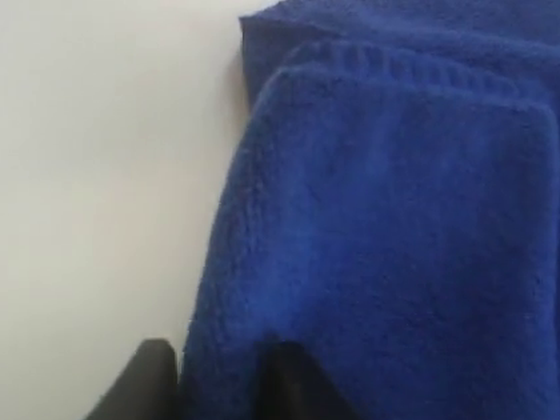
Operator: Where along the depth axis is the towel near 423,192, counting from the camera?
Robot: 5.7 in
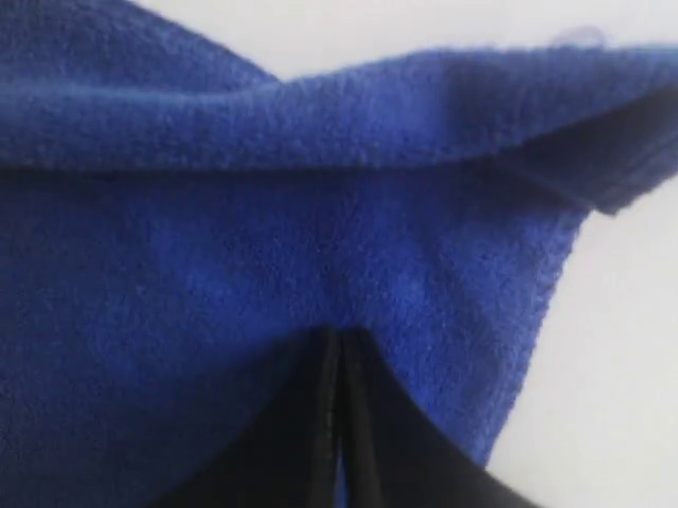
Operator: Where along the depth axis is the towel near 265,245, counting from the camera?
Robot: 4.3 in
